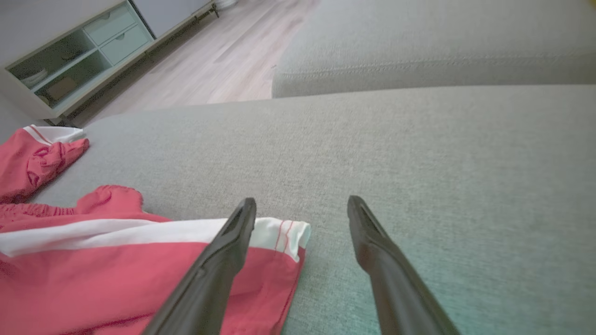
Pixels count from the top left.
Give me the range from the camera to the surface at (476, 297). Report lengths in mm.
114
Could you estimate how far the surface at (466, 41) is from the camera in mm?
332
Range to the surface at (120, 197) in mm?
193
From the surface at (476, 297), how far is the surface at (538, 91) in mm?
214
